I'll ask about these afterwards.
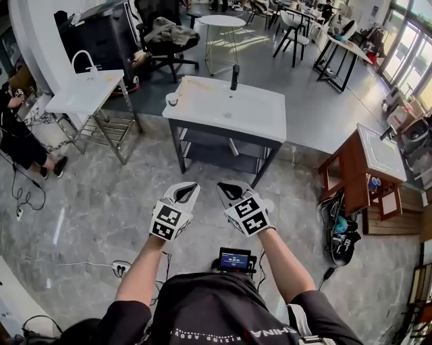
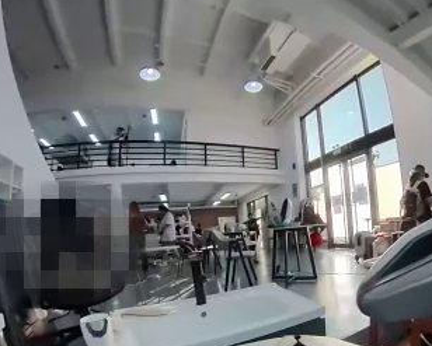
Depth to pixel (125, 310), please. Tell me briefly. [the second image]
Its depth is about 0.77 m.
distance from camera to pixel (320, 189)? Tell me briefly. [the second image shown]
5.72 m from the camera.
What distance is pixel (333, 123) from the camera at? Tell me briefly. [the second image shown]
Approximately 5.44 m.
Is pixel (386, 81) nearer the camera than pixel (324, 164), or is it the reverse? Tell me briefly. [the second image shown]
Pixel (386, 81), by the look of it.
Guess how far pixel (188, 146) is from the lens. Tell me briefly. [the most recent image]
Estimated at 7.25 m.
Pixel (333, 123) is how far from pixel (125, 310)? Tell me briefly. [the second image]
It's about 6.20 m.
